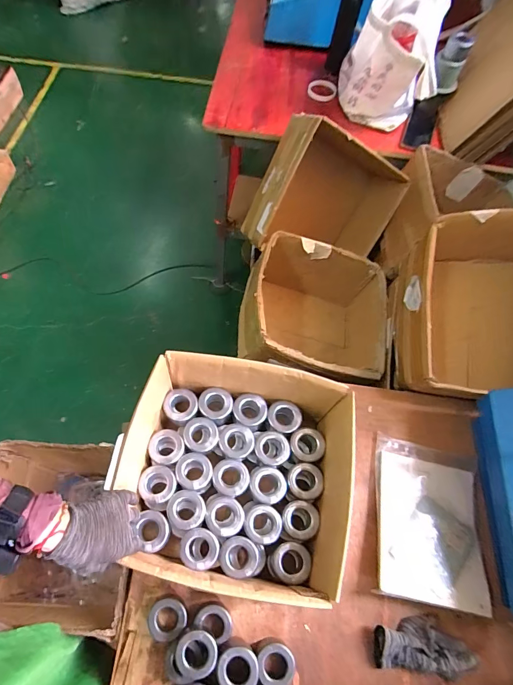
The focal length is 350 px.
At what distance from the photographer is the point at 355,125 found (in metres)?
1.18

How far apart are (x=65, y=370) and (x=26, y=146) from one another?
1.43 meters

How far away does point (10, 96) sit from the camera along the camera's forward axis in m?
2.12

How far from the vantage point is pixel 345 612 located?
557 mm

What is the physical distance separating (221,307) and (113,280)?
1.643 ft

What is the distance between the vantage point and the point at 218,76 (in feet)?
4.26

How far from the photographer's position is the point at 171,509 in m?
0.53

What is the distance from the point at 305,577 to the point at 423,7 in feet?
4.22

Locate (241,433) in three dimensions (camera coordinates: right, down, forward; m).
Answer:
(-0.031, 0.178, 0.636)

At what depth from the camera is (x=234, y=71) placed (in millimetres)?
1269

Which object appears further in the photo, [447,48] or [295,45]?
[295,45]

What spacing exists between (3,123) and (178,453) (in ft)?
7.91

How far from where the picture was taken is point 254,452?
0.61 metres

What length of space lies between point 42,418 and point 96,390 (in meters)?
0.23

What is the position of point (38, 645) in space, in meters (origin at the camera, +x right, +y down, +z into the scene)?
(-0.289, 0.402, 0.379)

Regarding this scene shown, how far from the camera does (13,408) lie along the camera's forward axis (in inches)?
50.19

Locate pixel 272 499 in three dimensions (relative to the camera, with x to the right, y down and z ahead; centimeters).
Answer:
(2.5, 26.6, 55.3)

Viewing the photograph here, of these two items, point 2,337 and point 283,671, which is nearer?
point 283,671

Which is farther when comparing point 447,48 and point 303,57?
point 303,57

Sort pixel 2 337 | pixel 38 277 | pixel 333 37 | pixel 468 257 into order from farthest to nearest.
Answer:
pixel 38 277 → pixel 2 337 → pixel 333 37 → pixel 468 257

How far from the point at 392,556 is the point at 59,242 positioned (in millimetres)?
1848

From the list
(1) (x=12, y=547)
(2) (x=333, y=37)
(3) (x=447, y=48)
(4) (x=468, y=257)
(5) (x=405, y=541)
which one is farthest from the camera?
(2) (x=333, y=37)

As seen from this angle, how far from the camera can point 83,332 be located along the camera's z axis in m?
1.47
